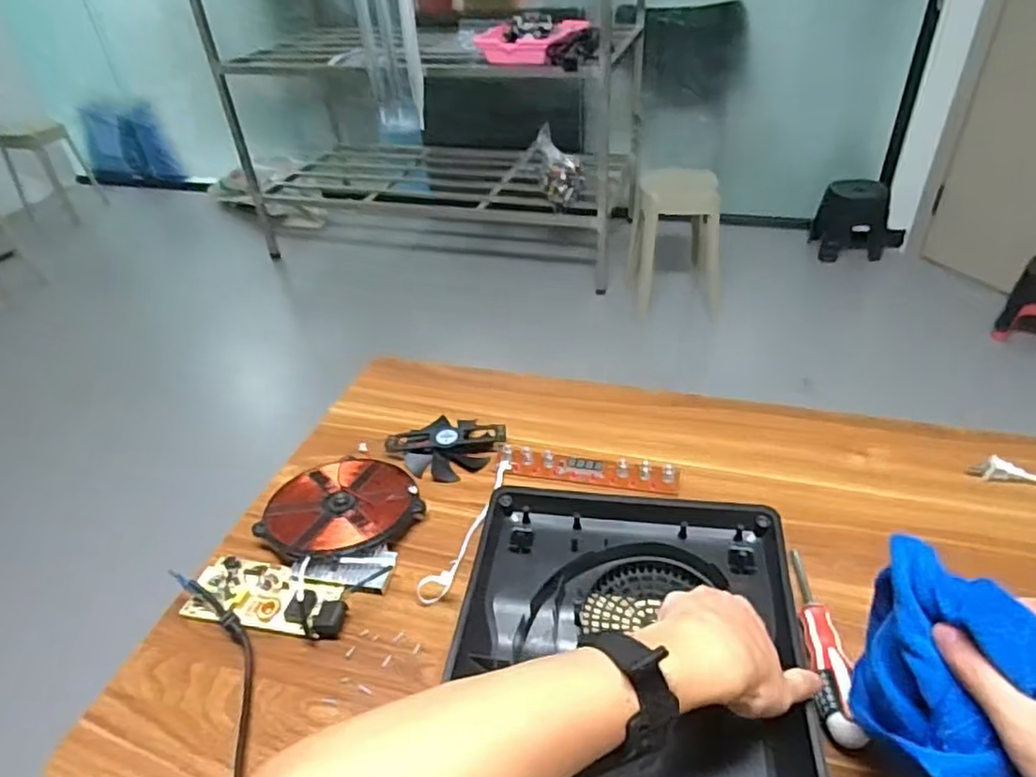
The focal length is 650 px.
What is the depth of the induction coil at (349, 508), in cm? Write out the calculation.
Edge pixels: (251, 531), (418, 489)
Real size parallel to the image plane ~ 18.4 cm
Apparent size = sqrt((418 - 251)**2 + (531 - 489)**2) = 172 px
Distance from the camera = focal length * real size / apparent size = 650 * 18.4 / 172 = 69.5 cm
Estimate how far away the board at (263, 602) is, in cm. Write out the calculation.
Edge pixels: (196, 580), (346, 606)
Real size parallel to the image plane ~ 14.5 cm
Apparent size = sqrt((346 - 196)**2 + (606 - 580)**2) = 152 px
Distance from the camera = focal length * real size / apparent size = 650 * 14.5 / 152 = 62.0 cm
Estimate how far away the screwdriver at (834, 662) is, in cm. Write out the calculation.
Edge pixels: (796, 550), (844, 749)
Real size parallel to the image plane ~ 16.9 cm
Apparent size = sqrt((844 - 796)**2 + (749 - 550)**2) = 205 px
Distance from the camera = focal length * real size / apparent size = 650 * 16.9 / 205 = 53.6 cm
